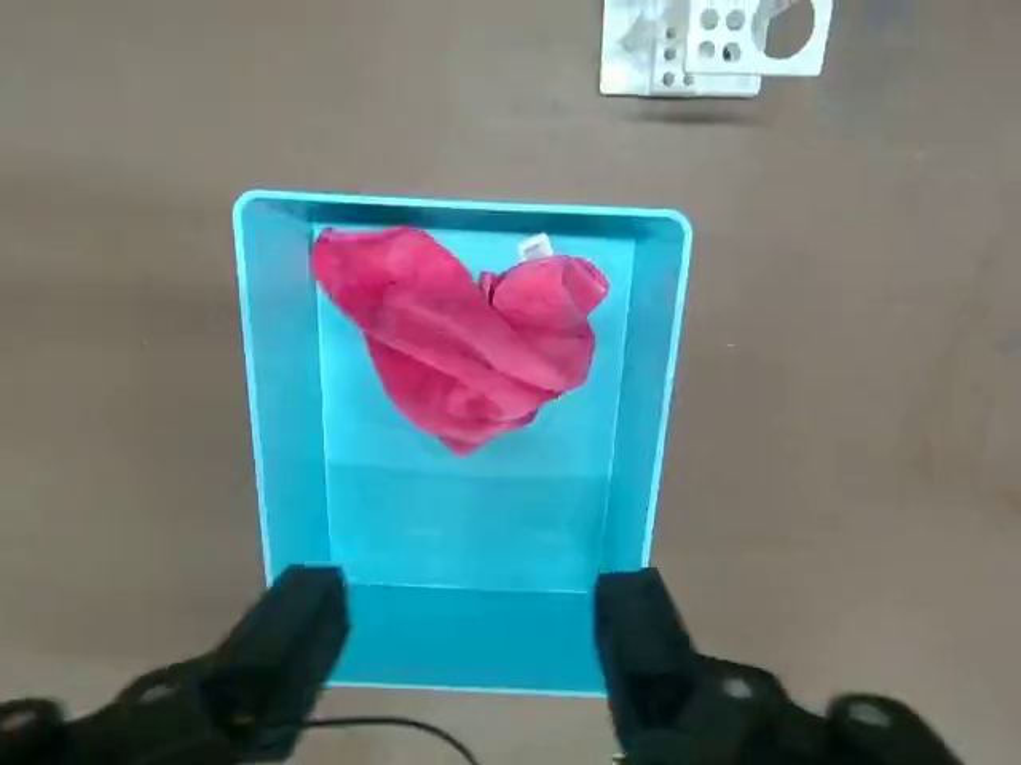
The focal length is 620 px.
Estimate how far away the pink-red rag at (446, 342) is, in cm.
42.0
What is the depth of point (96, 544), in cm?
49.9
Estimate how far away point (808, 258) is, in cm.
42.7
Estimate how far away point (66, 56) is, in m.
0.386
